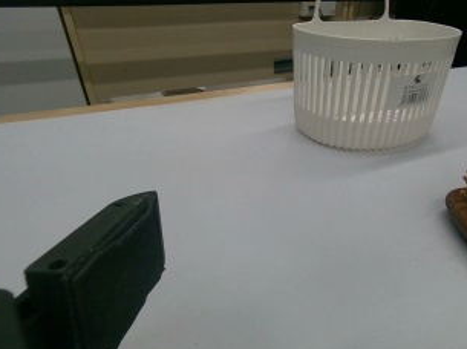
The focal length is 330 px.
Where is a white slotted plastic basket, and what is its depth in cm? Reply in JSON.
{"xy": [374, 65], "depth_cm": 26.5}
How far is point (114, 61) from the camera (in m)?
1.26
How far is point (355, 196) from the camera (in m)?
0.25
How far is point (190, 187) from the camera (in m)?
0.26
